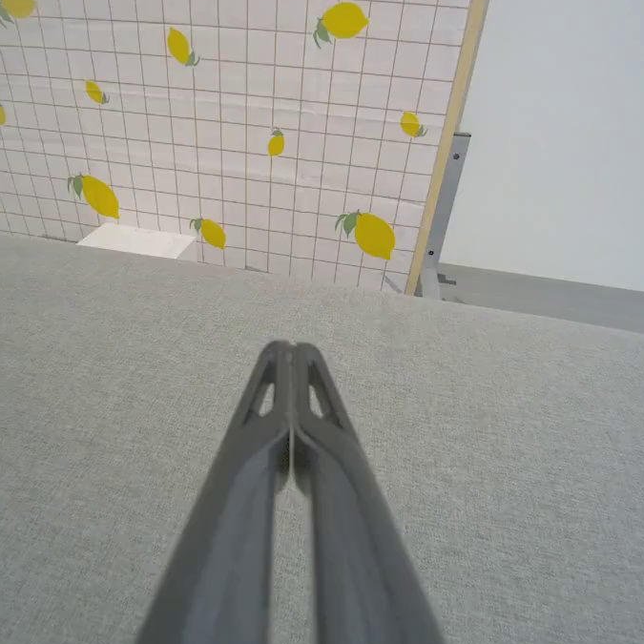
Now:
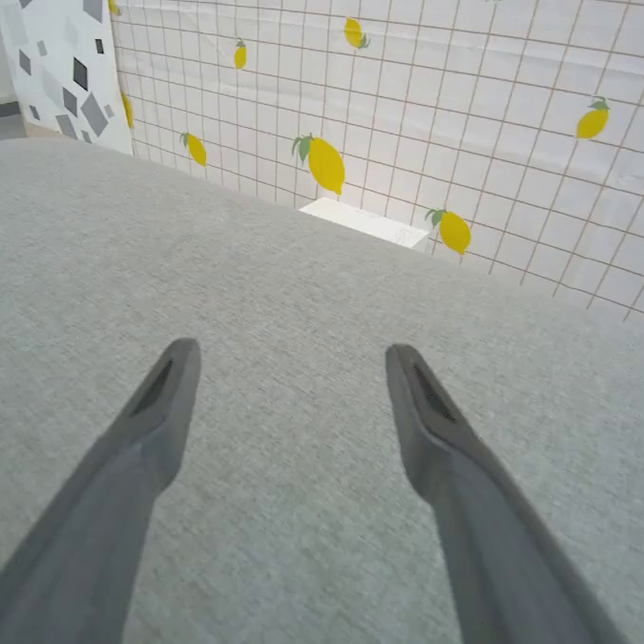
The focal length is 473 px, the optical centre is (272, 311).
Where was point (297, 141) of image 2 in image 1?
[70, 180]
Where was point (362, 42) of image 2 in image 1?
[103, 98]
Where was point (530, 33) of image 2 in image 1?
[221, 88]
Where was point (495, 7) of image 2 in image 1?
[193, 70]
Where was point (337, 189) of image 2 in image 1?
[115, 214]
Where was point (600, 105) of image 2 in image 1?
[277, 132]
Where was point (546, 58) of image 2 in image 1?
[236, 104]
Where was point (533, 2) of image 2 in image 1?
[217, 66]
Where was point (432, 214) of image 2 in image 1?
[193, 222]
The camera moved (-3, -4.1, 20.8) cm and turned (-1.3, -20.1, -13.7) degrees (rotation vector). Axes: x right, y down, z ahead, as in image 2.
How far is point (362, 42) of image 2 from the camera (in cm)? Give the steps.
Same point in image 1: (103, 98)
Lens distortion: small
Corrected for the turn = (103, 98) rotated by (1.3, 20.1, 13.7) degrees = (327, 81)
Disparity in y = 81 - 42 = 39 px
Pixels from centre = 81 - 311 = -230 px
Depth = (focal length * move down - pixels from centre * move ahead) / disparity = (473 * (-4.1) - (-230) * 20.8) / 39 = (-1939.3 - (-4784)) / 39 = 2844.7 / 39 = 72.9 cm
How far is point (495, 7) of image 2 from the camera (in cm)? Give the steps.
Same point in image 1: (193, 70)
Lens distortion: too large to triangulate
Depth ~ 59.7 cm
